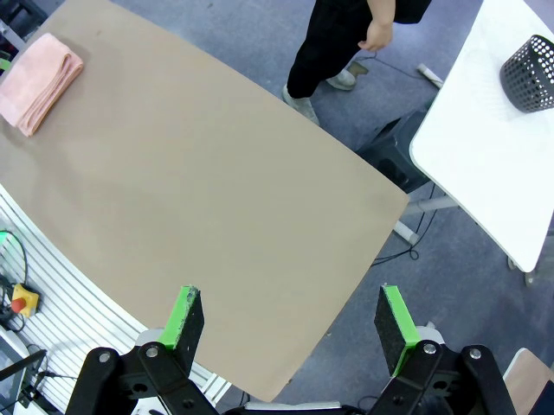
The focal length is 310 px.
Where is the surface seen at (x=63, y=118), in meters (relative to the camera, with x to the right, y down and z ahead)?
(-0.550, -0.243, 0.644)

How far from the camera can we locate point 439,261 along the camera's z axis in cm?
169.5

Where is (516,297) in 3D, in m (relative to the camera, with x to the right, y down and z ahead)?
(1.719, 0.609, 1.741)

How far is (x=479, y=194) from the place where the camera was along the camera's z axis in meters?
0.750

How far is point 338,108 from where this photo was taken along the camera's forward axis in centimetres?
171.0

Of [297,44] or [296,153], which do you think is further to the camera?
[297,44]

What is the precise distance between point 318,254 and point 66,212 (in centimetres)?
60.5

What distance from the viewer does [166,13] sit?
1597 millimetres

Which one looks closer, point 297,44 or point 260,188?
point 260,188

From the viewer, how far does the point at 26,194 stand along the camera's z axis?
0.620m

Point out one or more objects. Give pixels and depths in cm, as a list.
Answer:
- towel (39, 72): 61.0 cm

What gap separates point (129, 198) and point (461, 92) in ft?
3.088

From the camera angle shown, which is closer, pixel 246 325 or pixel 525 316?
pixel 246 325

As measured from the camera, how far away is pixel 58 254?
750mm

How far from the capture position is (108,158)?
0.651 meters

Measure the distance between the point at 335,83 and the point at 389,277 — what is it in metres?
1.136

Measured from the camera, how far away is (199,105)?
26.87 inches

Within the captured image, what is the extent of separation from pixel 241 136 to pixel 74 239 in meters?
0.464
